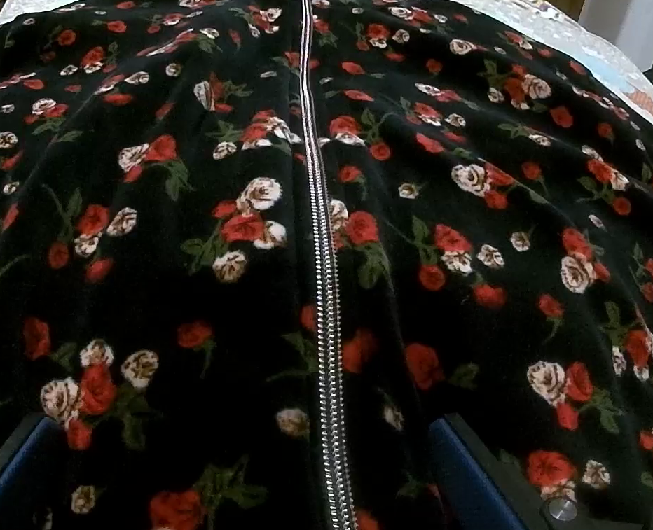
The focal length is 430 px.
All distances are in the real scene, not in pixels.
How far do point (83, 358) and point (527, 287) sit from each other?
145 millimetres

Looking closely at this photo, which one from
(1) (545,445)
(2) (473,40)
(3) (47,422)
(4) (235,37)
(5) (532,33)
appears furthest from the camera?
(5) (532,33)

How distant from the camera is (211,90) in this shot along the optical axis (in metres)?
0.179

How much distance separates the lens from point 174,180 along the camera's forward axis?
0.142m

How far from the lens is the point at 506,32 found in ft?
0.887

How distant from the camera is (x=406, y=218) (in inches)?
6.10

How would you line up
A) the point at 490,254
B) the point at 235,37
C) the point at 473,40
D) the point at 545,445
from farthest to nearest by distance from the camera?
the point at 473,40, the point at 235,37, the point at 490,254, the point at 545,445

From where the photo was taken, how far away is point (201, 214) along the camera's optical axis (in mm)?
136

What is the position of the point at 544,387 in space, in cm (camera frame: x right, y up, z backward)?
(7.1, -3.7, -12.1)

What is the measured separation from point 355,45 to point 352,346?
0.203m

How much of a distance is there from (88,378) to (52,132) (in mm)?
124

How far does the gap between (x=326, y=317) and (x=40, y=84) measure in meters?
0.203

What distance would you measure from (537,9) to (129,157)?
30.37 inches

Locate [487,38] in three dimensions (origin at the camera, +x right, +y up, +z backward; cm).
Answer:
(11.8, 15.6, -25.5)

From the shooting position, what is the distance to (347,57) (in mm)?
237

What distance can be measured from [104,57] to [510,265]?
0.237 m

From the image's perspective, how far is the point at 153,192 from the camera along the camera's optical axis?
0.449 ft

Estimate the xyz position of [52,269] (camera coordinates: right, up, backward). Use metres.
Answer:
(-0.085, -0.001, -0.115)

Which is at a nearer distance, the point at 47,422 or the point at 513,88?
the point at 47,422

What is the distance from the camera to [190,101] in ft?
0.552

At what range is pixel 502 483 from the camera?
0.075 m

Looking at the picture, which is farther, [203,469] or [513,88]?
[513,88]

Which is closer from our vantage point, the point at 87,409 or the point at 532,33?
the point at 87,409
